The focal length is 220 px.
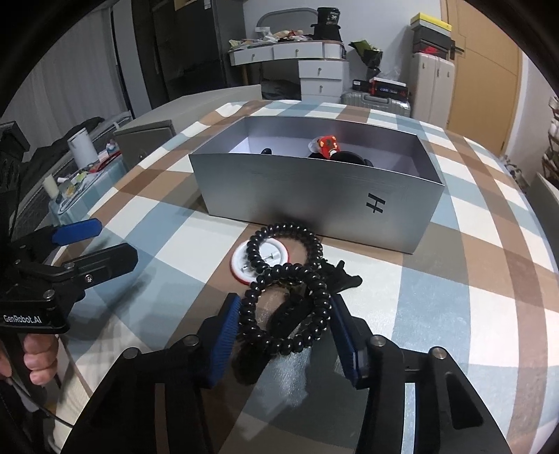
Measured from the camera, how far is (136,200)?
23.0 cm

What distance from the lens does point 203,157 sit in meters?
0.143

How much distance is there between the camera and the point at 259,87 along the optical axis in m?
0.549

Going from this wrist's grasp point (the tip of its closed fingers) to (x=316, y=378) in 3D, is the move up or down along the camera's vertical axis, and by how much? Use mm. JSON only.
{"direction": "down", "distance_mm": 36}

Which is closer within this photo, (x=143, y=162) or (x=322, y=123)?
(x=322, y=123)

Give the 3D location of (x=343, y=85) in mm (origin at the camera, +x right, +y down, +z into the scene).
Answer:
(427, -1172, 1255)

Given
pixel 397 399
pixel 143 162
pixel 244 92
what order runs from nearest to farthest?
pixel 397 399 → pixel 143 162 → pixel 244 92

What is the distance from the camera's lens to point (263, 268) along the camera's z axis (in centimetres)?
13.7

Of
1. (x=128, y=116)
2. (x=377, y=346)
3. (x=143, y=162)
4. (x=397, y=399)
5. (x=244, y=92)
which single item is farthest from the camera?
(x=128, y=116)

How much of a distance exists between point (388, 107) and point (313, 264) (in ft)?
4.601

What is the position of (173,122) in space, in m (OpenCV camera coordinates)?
(-0.239, -0.255, 0.361)

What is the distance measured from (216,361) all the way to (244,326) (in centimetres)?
3.9

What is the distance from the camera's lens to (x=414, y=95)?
3.472 feet

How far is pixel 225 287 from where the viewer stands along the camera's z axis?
0.140 m

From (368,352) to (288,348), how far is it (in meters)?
0.044

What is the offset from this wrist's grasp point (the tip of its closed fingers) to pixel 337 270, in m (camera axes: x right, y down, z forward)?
(0.031, -0.019, 0.002)

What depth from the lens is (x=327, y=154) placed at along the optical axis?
0.180 metres

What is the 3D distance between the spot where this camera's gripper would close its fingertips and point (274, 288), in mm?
13

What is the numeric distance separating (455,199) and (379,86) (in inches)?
50.46

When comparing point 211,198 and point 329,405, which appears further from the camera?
point 211,198

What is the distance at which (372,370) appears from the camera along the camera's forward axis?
0.063 metres

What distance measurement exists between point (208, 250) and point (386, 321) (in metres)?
0.139

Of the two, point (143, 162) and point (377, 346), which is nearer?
point (377, 346)

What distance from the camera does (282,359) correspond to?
107mm

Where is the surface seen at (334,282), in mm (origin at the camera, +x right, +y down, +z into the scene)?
(29, 24, 128)

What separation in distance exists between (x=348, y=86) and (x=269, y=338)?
6.176ft

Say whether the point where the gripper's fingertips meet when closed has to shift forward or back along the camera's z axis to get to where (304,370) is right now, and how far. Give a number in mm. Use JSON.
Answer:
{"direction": "back", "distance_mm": 27}
